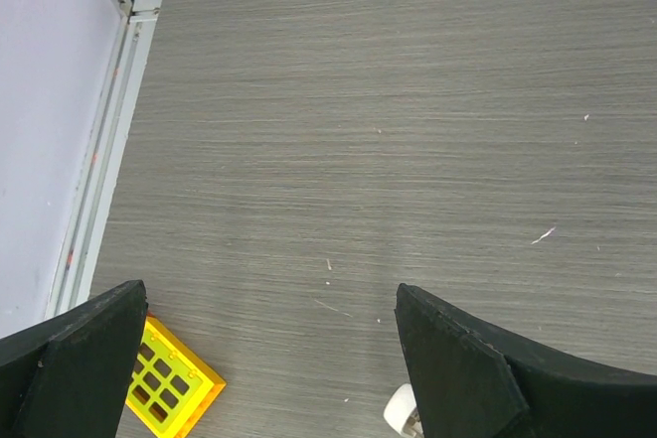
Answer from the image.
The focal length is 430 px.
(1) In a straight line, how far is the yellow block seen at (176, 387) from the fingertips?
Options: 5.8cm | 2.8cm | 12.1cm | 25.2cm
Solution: 25.2cm
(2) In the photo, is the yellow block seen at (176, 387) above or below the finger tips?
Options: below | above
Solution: below
